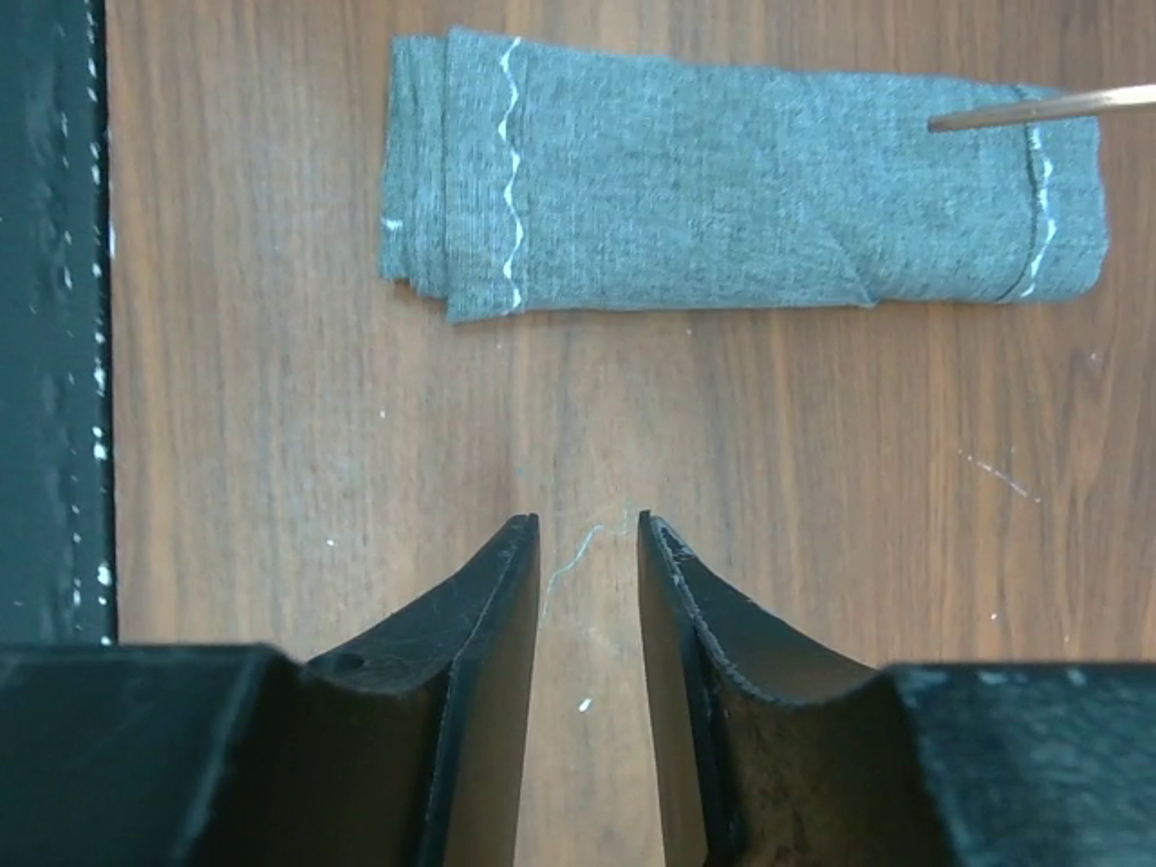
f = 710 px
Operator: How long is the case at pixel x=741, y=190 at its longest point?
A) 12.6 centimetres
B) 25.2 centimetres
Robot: B
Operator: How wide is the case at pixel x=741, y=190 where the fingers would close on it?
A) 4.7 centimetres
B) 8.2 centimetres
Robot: B
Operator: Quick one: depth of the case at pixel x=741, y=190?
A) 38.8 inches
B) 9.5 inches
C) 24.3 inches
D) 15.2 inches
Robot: B
